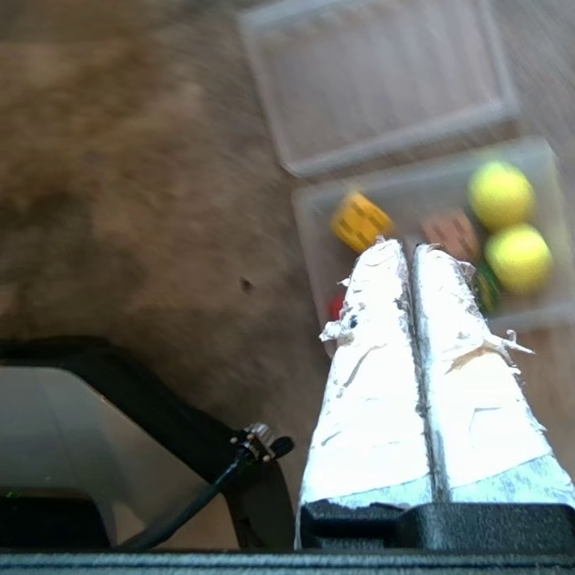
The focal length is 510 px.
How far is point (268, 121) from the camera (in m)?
0.593
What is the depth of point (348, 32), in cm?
58.2
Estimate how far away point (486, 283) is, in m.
0.562
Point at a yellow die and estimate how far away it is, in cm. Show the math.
Location: (359, 222)
Edge pixels: (345, 242), (375, 205)
Span in the image = √((375 − 345)² + (242 − 205)²) = 48 px
Actual span ≈ 5.1 cm
Distance = focal length × actual span / span in the image = 510 × 5.1 / 48 = 54.2 cm
